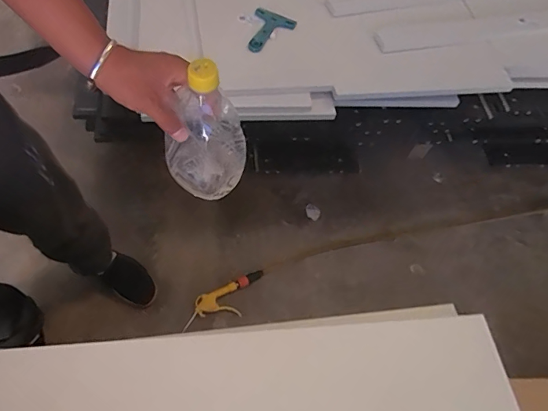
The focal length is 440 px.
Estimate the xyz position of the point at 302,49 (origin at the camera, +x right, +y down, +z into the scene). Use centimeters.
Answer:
(6.6, -37.4, 105.9)

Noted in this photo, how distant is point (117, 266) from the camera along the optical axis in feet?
3.65

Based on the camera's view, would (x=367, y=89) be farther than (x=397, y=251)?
No

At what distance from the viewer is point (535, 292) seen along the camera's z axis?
1294 mm

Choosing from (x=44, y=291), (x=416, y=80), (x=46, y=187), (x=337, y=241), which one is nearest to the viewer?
(x=46, y=187)

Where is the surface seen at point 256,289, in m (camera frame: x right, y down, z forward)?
(-0.049, 0.226, 1.191)

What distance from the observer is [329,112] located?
3.158ft

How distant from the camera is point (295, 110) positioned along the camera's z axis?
0.95 metres

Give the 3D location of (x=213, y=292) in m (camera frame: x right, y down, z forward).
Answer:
(-0.160, 0.227, 1.148)

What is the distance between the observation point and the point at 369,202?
4.505ft

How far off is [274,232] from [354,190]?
291 mm

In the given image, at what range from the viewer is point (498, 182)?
144.7 cm

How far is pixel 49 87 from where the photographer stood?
1.32 meters

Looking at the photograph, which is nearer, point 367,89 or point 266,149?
point 367,89

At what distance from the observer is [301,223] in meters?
1.31

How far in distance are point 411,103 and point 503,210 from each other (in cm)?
59.9

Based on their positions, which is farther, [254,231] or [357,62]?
[254,231]

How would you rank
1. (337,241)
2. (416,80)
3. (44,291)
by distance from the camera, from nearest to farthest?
(416,80) → (44,291) → (337,241)

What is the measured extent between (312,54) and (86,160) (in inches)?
28.55

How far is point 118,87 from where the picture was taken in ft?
1.48

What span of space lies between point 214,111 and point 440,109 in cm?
75.7

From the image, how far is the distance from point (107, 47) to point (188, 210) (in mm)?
841

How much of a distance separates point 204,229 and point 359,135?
496mm
